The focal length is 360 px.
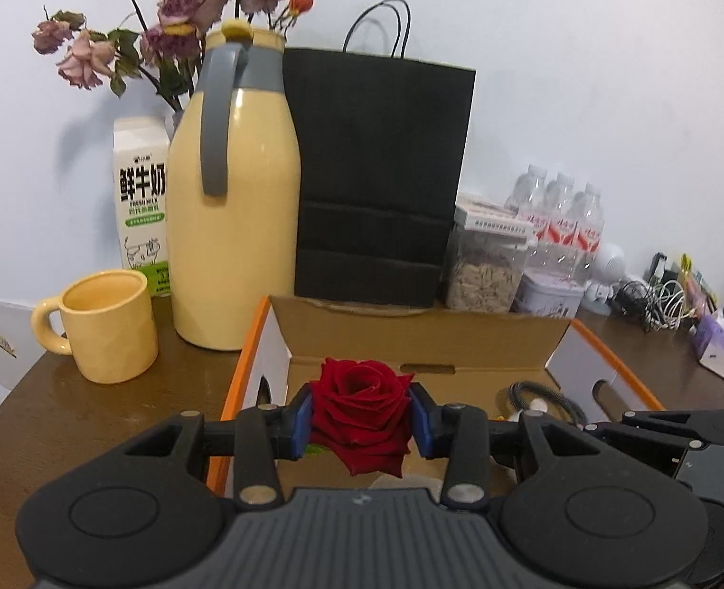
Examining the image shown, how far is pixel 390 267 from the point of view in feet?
1.510

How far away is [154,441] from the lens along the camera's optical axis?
77 millimetres

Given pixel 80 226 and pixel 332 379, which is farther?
pixel 80 226

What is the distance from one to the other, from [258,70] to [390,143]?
19.1cm

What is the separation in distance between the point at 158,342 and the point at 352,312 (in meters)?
0.211

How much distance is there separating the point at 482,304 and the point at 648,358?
310mm

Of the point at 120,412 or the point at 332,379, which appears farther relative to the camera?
the point at 120,412

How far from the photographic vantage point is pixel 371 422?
122 millimetres

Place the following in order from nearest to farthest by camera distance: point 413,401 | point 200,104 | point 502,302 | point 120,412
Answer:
1. point 413,401
2. point 120,412
3. point 200,104
4. point 502,302

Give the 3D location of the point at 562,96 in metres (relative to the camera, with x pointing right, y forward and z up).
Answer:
(0.342, 0.466, 0.342)

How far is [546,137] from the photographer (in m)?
0.500

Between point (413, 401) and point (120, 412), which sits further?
point (120, 412)

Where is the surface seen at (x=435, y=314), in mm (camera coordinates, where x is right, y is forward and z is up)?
(68, 325, -18)

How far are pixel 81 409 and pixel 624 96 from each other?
0.910 metres

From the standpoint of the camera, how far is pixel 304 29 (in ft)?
1.365

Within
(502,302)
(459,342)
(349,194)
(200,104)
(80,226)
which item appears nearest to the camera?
(200,104)

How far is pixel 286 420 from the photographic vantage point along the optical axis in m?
0.105

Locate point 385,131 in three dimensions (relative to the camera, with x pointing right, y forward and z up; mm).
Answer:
(28, 396, 197)

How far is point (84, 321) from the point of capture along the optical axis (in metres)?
0.227

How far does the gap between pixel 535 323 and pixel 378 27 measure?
465 millimetres

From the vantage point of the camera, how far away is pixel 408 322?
0.326 metres

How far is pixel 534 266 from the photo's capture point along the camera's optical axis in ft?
1.765

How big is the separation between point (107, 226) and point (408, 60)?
566 mm
